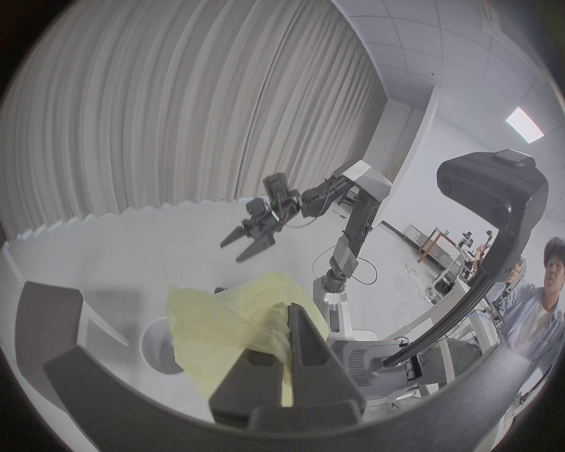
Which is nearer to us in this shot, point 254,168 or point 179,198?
point 179,198
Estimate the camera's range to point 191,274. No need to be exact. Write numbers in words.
eighty-seven centimetres
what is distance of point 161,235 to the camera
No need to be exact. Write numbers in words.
one hundred centimetres
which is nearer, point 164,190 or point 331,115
point 164,190
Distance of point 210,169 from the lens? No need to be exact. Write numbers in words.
one hundred forty-three centimetres
